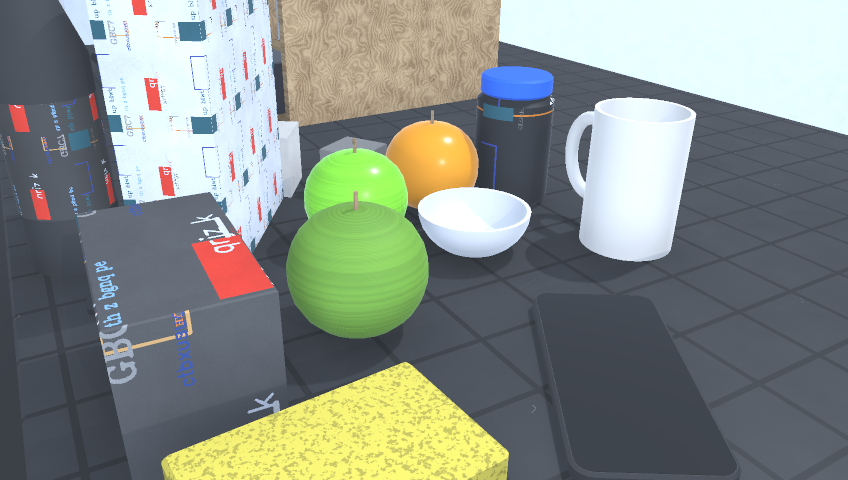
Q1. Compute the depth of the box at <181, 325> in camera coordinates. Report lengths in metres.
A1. 0.271

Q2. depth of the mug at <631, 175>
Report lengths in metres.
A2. 0.462

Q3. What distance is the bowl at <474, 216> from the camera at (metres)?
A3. 0.526

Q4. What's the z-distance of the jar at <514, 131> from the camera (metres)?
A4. 0.535

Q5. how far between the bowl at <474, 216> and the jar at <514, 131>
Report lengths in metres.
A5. 0.074

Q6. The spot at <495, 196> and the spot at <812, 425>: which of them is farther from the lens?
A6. spot at <495, 196>

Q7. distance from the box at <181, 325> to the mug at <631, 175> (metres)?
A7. 0.311

